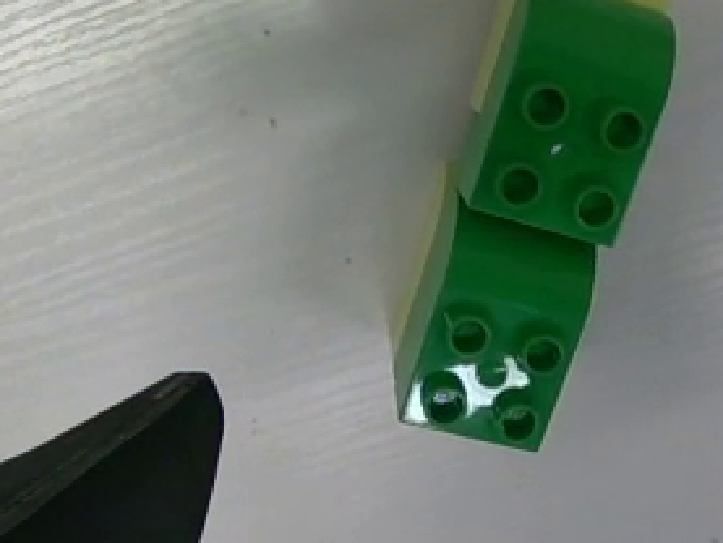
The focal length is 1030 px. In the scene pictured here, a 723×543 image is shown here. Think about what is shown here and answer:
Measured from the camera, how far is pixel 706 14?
236mm

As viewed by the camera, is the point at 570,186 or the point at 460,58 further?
the point at 460,58

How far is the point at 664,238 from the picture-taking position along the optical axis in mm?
253

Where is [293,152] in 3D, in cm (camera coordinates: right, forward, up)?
(-1.5, 24.6, 2.8)

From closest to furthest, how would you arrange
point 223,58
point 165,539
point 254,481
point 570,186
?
point 165,539 < point 570,186 < point 223,58 < point 254,481

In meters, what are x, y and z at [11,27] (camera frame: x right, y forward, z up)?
(-0.076, 0.237, 0.053)

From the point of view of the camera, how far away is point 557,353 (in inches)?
8.29

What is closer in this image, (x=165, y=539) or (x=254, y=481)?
(x=165, y=539)

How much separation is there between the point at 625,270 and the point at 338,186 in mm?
75

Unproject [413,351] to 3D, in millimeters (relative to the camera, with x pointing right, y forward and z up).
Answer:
(11, 219, -17)

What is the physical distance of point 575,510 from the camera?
0.278 meters

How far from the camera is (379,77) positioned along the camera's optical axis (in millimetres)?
241

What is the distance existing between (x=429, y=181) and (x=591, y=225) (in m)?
0.058

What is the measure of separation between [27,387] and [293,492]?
0.071m

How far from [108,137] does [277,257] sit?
4.7 centimetres

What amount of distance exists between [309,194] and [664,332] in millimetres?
98

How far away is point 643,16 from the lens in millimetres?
202

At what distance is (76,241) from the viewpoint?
0.252 metres

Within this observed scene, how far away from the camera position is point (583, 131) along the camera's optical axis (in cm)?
19.6

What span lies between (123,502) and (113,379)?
0.146m

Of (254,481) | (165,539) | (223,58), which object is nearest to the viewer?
(165,539)

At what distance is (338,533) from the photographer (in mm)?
278
